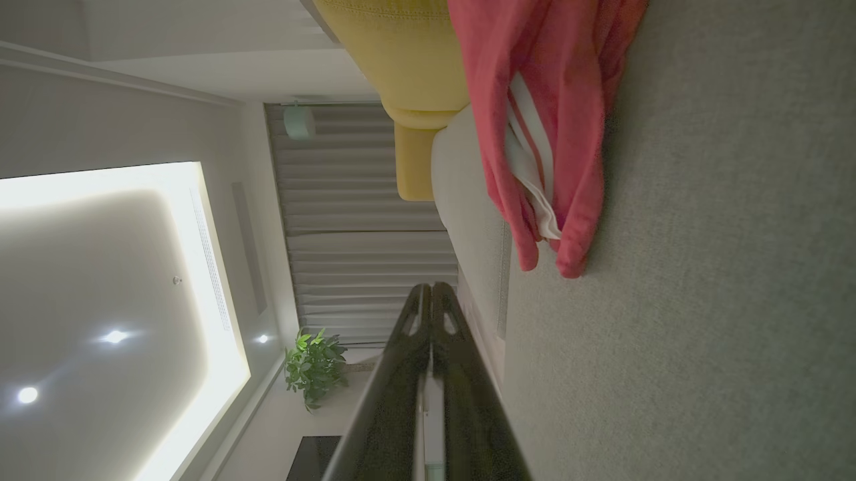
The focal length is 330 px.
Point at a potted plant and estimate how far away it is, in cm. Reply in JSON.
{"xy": [313, 359], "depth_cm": 360.0}
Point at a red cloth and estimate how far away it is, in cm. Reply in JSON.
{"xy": [557, 41], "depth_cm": 17.2}
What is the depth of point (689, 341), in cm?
14.7
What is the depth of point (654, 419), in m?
0.17
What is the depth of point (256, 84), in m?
2.50
